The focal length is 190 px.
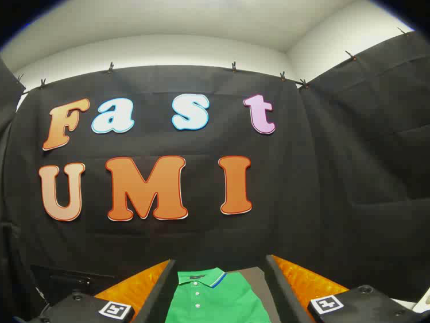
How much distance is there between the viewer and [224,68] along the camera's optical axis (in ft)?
3.823

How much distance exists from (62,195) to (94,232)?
0.284 metres

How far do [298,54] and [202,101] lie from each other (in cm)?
198.4

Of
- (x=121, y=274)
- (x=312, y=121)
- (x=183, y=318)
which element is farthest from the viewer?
(x=312, y=121)

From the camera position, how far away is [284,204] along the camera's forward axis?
0.919 meters

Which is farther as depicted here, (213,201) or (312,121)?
(312,121)

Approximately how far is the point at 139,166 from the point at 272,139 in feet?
2.351

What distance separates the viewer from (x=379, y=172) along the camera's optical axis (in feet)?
2.021

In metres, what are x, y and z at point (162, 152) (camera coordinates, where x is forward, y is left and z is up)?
(0.875, 0.248, 0.053)

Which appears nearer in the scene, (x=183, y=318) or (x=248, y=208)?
(x=183, y=318)

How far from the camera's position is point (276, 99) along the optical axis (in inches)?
44.37

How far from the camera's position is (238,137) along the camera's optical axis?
38.59 inches

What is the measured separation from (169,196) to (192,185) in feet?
0.408

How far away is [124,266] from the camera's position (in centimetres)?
69.2

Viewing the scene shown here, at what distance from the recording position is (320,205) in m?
0.927

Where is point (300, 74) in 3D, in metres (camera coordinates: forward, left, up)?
(1.982, -1.046, 1.301)

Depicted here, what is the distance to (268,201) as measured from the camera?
2.995 feet
